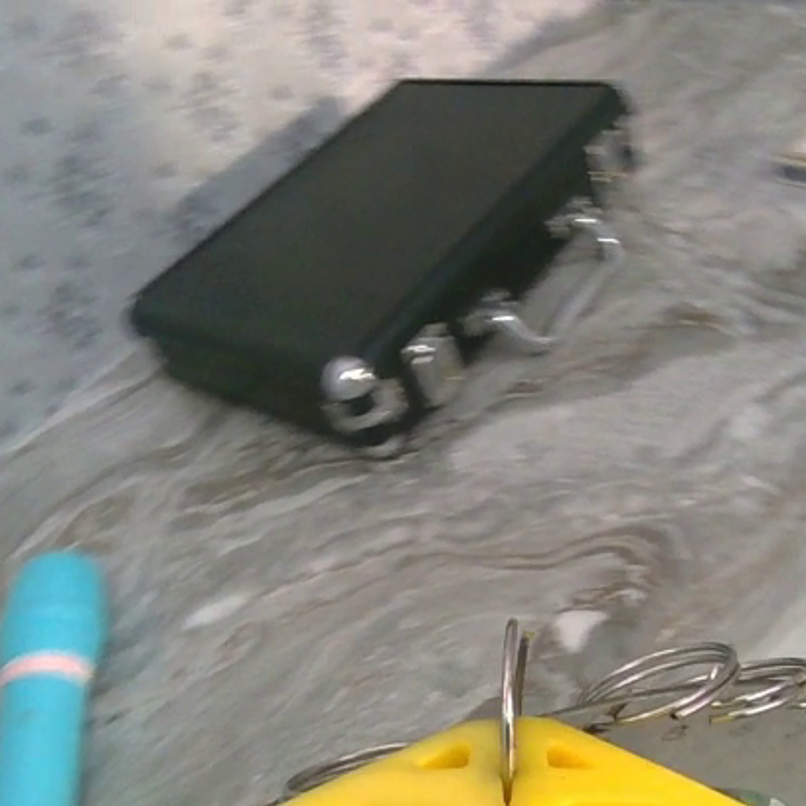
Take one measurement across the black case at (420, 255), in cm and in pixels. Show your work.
True span ≈ 30.6 cm
Opposite edges: (241, 402), (621, 93)
Apparent span = √((621 − 241)² + (402 − 93)²) = 490 px
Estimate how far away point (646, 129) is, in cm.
57.9
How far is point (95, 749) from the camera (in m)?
0.344
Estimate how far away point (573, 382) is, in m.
0.419
